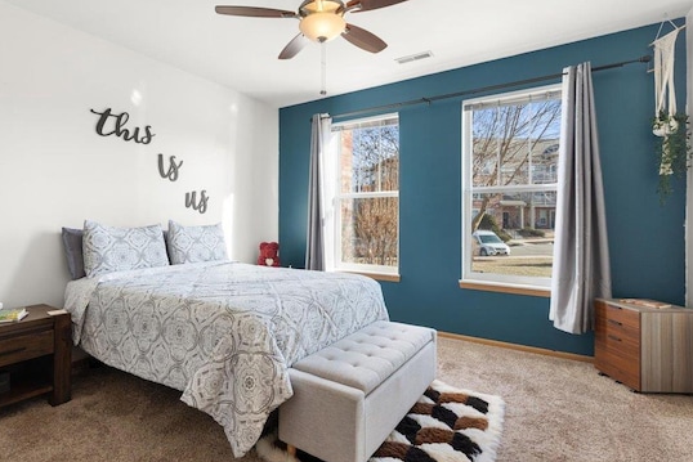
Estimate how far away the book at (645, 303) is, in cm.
267.9
